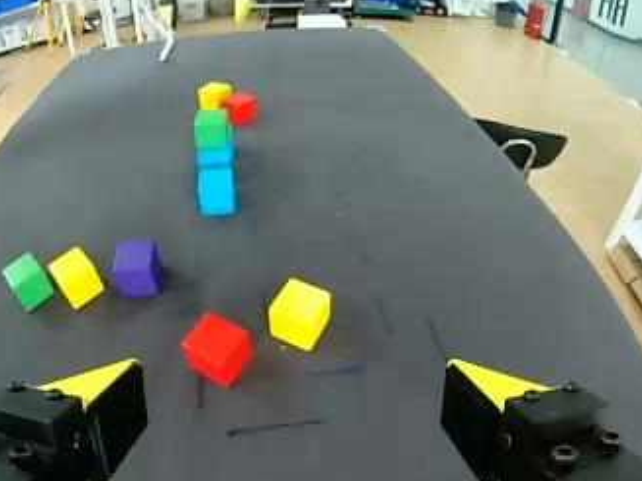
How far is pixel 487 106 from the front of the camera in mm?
2336

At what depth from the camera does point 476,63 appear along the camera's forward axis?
9.535ft

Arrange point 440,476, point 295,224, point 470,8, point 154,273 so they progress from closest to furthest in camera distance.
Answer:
point 440,476 → point 154,273 → point 295,224 → point 470,8

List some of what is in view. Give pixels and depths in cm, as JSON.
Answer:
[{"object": "yellow cube", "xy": [299, 315], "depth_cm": 25.5}, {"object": "red cube", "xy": [216, 346], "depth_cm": 23.6}, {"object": "purple cube", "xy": [136, 266], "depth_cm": 27.8}, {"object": "green cube", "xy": [26, 281], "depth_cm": 26.1}, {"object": "dark table", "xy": [454, 216], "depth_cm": 37.1}]

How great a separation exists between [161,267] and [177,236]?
0.042m

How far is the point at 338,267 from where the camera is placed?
0.324m

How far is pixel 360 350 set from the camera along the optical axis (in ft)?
0.890

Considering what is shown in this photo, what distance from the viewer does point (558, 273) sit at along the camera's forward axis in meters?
0.320

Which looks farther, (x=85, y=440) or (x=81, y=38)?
(x=81, y=38)

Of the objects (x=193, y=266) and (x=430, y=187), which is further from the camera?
(x=430, y=187)

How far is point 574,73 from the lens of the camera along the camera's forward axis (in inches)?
120.12

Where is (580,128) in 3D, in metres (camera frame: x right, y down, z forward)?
(1.677, -0.700, 2.232)

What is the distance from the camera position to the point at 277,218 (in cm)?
36.4

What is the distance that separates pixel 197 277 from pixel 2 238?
0.750ft

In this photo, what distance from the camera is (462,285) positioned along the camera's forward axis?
1.025 ft

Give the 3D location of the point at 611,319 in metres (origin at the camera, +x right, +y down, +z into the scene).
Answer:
(0.244, 0.069, 0.283)

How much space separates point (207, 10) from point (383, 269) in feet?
13.973

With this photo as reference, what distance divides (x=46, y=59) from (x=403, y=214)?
14.134 feet
